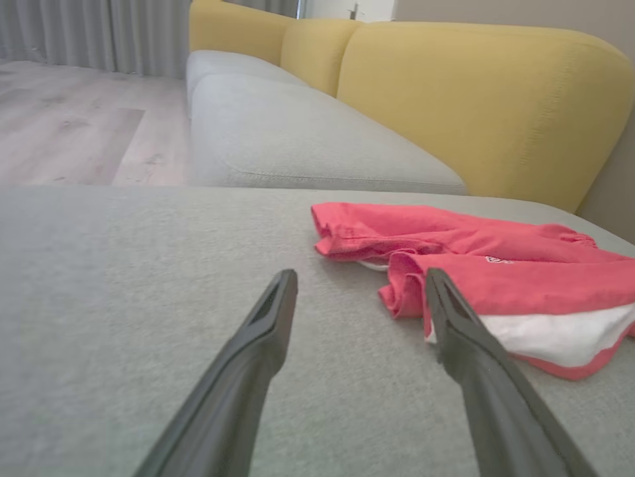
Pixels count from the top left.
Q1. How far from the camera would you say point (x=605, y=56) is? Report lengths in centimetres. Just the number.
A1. 56.5

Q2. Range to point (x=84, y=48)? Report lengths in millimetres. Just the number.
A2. 2908

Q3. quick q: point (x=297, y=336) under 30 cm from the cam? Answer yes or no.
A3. yes

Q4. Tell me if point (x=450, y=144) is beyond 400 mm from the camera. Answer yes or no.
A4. yes

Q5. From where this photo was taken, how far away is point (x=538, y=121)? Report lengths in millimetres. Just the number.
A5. 612

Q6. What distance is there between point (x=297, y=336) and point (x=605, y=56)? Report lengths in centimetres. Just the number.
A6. 80.5

